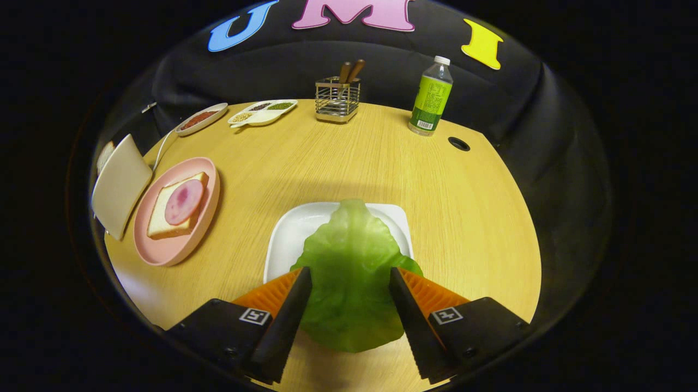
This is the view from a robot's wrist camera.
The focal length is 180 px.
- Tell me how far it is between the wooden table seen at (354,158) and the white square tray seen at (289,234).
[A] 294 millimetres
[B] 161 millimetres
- [B] 161 millimetres
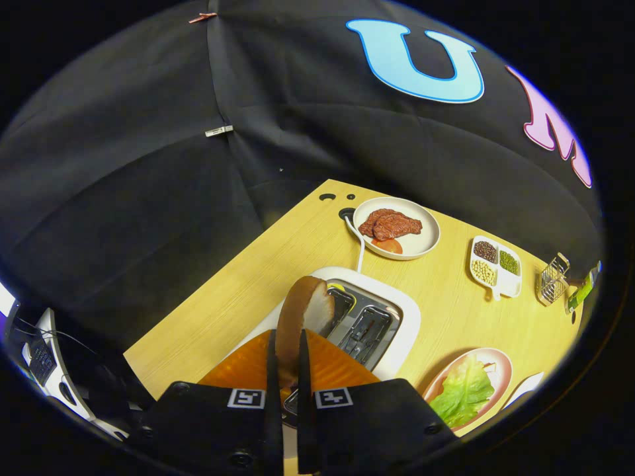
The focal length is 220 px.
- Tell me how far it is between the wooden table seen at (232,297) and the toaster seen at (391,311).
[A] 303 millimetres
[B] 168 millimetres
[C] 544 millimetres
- [A] 303 millimetres
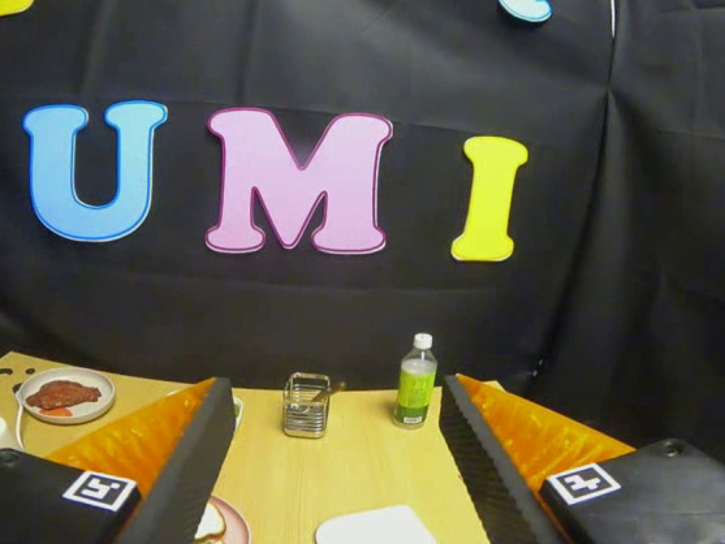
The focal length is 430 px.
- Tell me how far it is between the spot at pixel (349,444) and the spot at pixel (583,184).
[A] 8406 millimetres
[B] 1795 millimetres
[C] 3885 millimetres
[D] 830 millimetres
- [D] 830 millimetres
